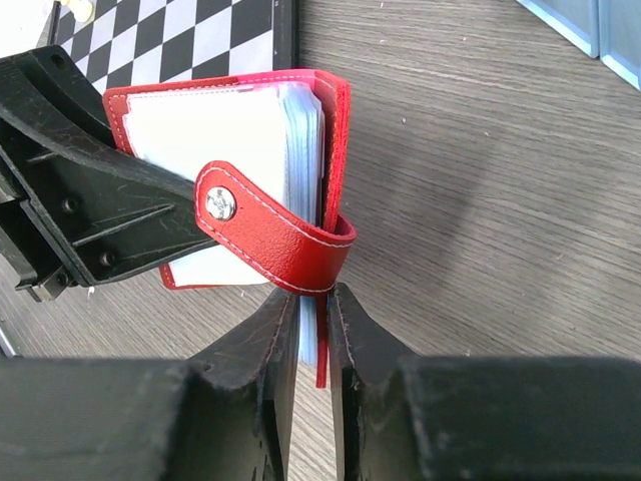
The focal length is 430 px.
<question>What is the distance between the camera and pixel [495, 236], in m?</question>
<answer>approximately 0.192 m</answer>
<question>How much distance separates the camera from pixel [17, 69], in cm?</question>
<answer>approximately 17.2 cm</answer>
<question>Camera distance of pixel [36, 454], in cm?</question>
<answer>approximately 3.0 cm</answer>
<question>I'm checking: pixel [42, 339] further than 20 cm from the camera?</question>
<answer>yes</answer>
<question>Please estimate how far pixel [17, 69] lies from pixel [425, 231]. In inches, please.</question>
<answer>approximately 7.4 in</answer>
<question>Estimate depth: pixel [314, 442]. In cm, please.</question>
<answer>approximately 21.8 cm</answer>
